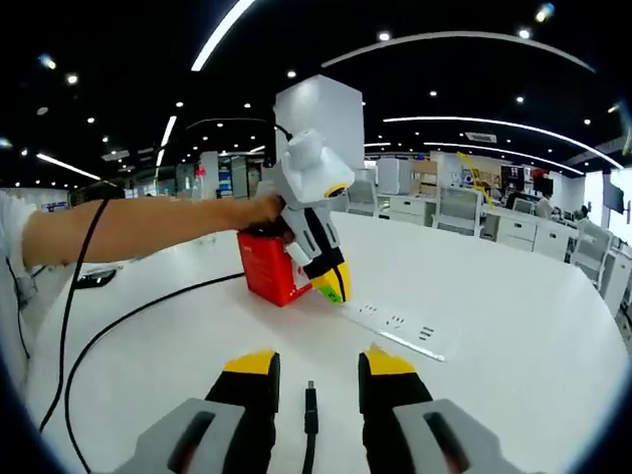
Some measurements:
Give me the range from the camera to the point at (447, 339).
7.6 inches.

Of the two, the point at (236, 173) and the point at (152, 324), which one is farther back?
The point at (236, 173).

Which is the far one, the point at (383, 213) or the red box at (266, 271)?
The point at (383, 213).

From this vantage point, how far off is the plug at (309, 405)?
4.8 inches.

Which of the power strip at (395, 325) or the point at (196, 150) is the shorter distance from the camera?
The power strip at (395, 325).

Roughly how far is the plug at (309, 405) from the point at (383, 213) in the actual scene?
90.5 inches.

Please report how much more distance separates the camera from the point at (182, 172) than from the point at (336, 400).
178.1 inches.

